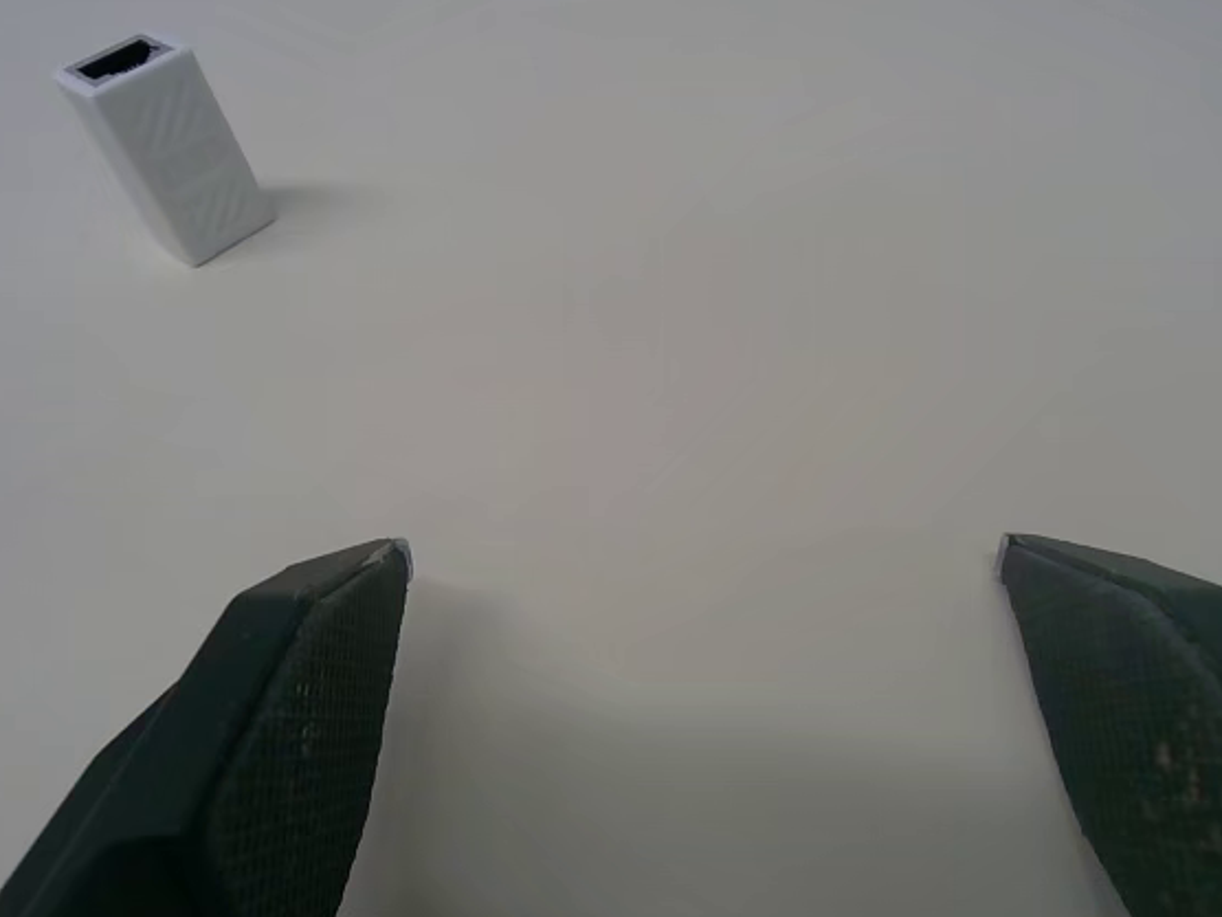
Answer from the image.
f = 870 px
The real-world width of the tiny white boxy coupler is close to 20 millimetres.
From the lens, the tiny white boxy coupler is about 143 millimetres away.
